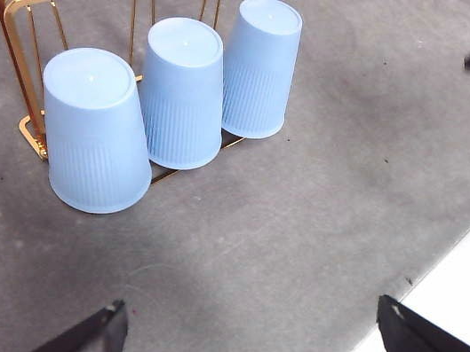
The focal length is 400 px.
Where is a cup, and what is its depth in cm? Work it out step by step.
Position in the image: (99, 166)
Endpoints: (91, 48), (102, 213)
Size in the image = √((102 − 91)² + (213 − 48)²) = 165 px
True size ≈ 12.8 cm
Depth = focal length × true size / size in the image = 400 × 12.8 / 165 = 31.0 cm
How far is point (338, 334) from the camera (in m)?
0.381
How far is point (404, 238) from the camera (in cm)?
45.6
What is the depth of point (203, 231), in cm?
39.7
